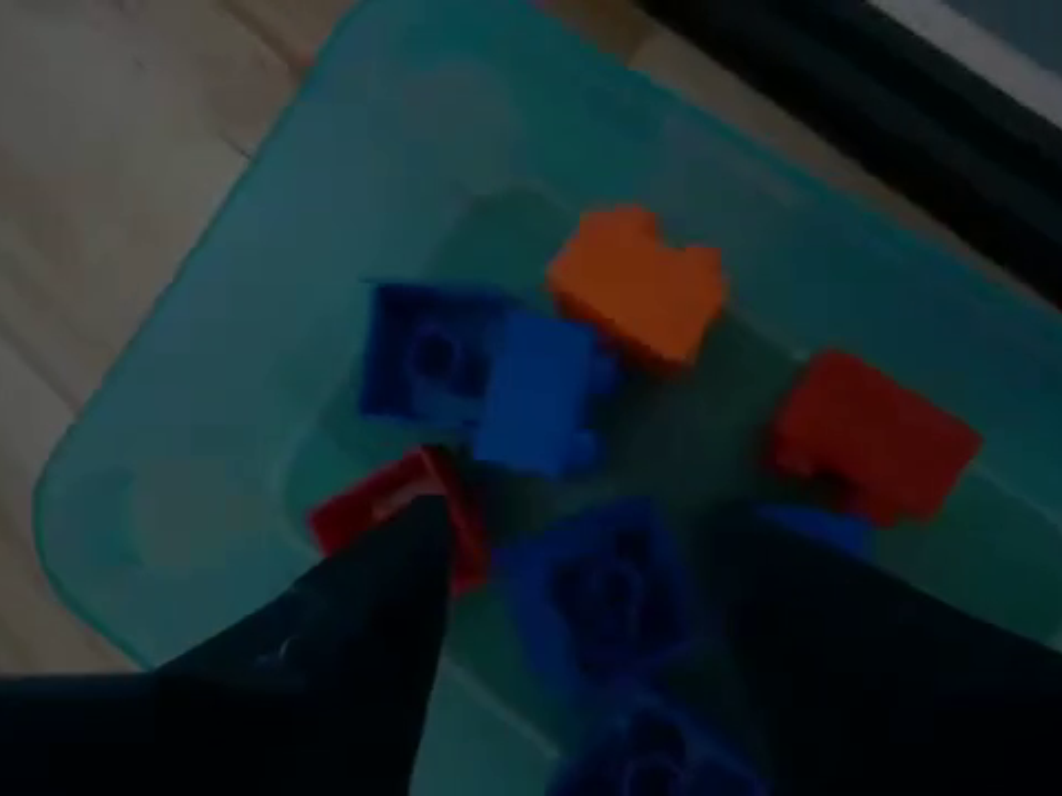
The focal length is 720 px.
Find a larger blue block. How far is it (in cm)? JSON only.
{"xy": [653, 752], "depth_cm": 14.2}
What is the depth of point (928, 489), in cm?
12.8
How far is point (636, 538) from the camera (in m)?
0.150
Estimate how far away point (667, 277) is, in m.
0.140
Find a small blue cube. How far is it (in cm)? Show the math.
Pixel: (432, 339)
Edges: (424, 424), (444, 286)
Apparent span = sqrt((444 - 424)^2 + (424 - 286)^2) = 139 px
Real span ≈ 3.0 cm
Depth = focal length * real span / apparent span = 720 * 3.0 / 139 = 15.5 cm
